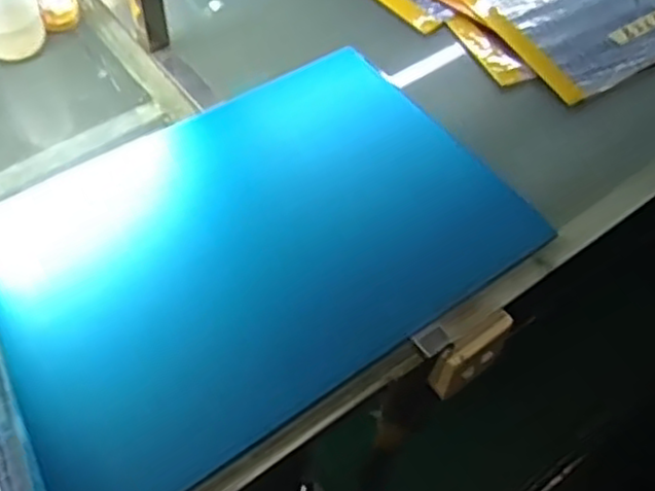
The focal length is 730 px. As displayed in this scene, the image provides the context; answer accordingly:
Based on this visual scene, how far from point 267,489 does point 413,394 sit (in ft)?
0.823

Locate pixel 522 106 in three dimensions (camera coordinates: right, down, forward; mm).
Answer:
(247, -175, 926)

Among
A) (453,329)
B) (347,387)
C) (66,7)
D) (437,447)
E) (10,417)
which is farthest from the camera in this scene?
(437,447)

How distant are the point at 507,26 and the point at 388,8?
16.2 cm

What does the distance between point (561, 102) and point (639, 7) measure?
10.26 inches

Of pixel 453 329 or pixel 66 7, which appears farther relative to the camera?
pixel 66 7

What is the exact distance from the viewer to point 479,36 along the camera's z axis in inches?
37.40

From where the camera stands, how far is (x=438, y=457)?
115.6cm

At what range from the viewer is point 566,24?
3.206 ft

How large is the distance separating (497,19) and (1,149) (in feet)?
2.065

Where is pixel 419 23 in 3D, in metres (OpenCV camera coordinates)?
(0.121, -0.292, 0.966)

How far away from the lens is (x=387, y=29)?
1009 mm

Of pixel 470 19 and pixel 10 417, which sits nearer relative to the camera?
pixel 10 417

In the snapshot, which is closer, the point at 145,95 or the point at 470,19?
the point at 145,95

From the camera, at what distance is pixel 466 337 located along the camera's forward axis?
0.722 metres

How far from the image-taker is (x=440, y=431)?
3.718 ft

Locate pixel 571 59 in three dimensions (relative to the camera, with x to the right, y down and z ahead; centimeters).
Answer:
(30.5, -23.3, 91.7)

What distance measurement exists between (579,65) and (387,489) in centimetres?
75.2

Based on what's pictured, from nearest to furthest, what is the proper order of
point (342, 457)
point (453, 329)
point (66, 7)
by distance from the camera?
point (453, 329) < point (66, 7) < point (342, 457)

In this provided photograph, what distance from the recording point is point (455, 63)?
0.951 metres

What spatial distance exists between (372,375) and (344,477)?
0.653 m

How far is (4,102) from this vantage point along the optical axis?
0.870 meters

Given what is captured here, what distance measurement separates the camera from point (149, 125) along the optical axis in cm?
82.2
